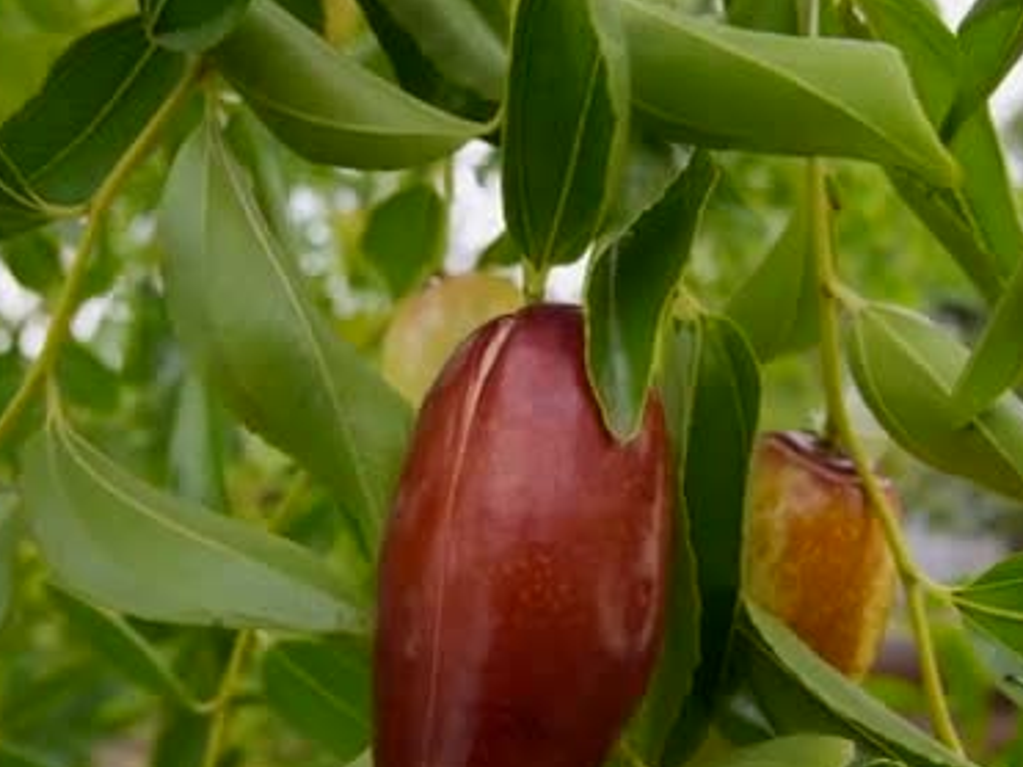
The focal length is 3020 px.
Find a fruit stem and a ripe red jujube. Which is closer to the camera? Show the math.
Fruit stem: pixel (861, 462), depth ≈ 24.6 cm
Ripe red jujube: pixel (517, 594), depth ≈ 20.5 cm
Compare the depths: 20.5 < 24.6
Closer: ripe red jujube
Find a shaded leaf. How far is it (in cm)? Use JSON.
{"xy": [274, 335], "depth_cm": 22.5}
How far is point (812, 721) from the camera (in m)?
0.23
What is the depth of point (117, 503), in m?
0.23
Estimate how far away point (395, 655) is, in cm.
20.7
